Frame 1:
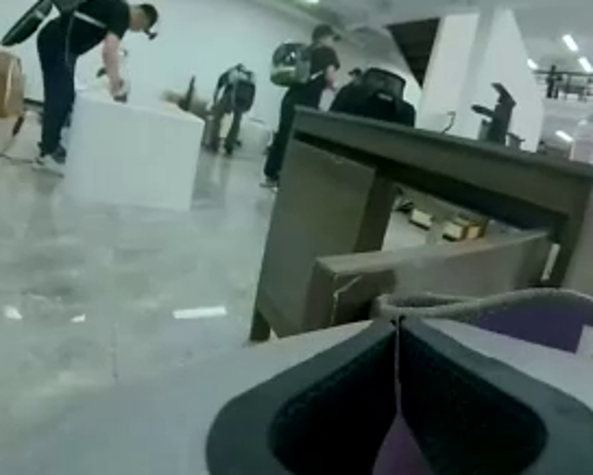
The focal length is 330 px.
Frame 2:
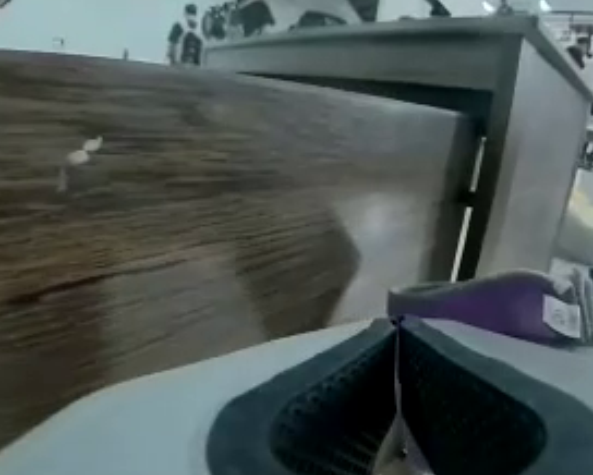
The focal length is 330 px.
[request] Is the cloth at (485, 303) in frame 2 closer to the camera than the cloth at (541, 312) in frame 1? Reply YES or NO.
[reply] NO
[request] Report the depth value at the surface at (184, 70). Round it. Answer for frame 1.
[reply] 4.7 meters
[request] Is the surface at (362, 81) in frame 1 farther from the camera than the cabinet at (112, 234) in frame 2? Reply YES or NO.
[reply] YES
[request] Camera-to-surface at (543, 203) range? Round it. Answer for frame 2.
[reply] 0.4 meters
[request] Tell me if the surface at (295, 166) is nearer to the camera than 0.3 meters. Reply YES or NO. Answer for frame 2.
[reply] YES
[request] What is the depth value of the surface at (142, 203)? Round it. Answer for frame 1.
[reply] 2.1 meters
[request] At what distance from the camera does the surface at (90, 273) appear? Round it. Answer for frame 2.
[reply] 0.1 meters
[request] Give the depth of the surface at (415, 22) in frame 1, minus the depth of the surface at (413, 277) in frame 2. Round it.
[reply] 4.0 meters
